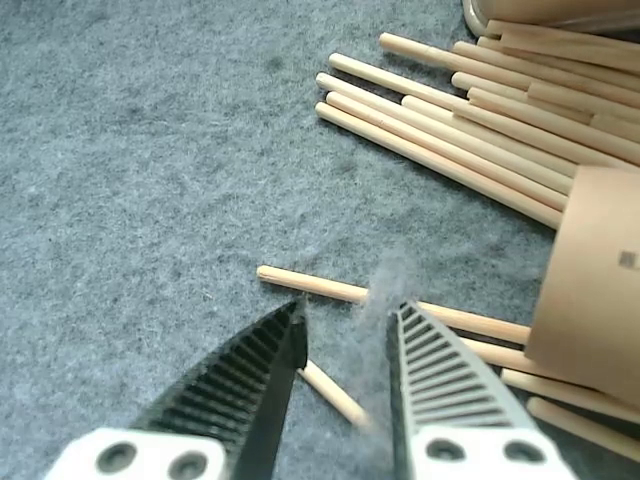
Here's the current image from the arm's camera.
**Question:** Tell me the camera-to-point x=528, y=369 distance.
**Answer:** About 0.139 m.

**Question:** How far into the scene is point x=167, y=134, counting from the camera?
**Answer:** Its depth is about 0.201 m.

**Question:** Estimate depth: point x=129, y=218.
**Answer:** About 0.192 m from the camera.

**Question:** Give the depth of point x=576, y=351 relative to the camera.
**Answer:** 0.104 m from the camera.

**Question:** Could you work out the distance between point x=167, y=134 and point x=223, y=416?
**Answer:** About 0.148 m apart.

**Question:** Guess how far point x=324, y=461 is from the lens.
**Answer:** 0.147 m.

